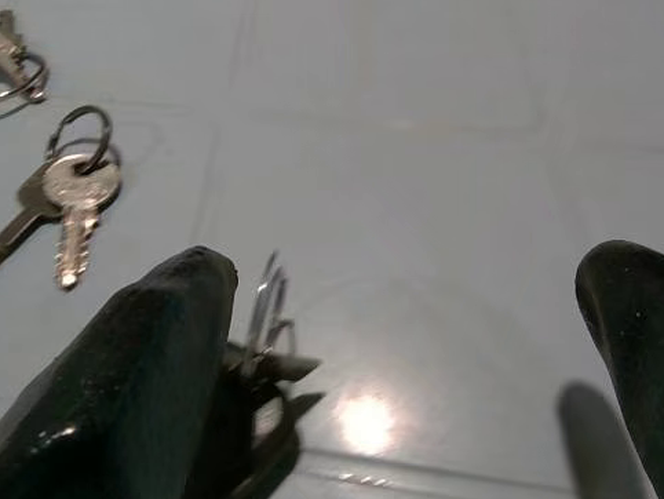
Prompt: Depth reading at the surface at (6, 248)? Reply in plain English.
Response: 16.9 cm from the camera.

Prompt: Depth reading at the surface at (459, 291)? Reply in plain English.
Response: 15.2 cm from the camera.

Prompt: Depth reading at the surface at (108, 199)? Reply in plain English.
Response: 17.9 cm from the camera.

Prompt: Depth reading at the surface at (498, 470)? Reply in plain English.
Response: 12.4 cm from the camera.

Prompt: Depth reading at the surface at (50, 179)? Reply in plain English.
Response: 18.5 cm from the camera.

